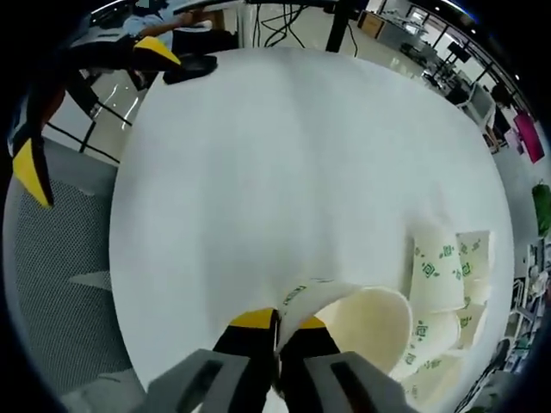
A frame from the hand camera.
The distance between the lens and pixel (x=195, y=321) is 13 centimetres.
Relative to the camera, pixel (x=163, y=164) sits at a depth of 16 centimetres.
The estimated depth of pixel (x=198, y=346) from the camera is 13 centimetres.
Between pixel (x=287, y=180) and pixel (x=317, y=71), the one lying at greater depth is pixel (x=317, y=71).
From the viewpoint of this photo, pixel (x=176, y=103) is 18 centimetres away.
The camera depth at pixel (x=413, y=191) is 18 centimetres.
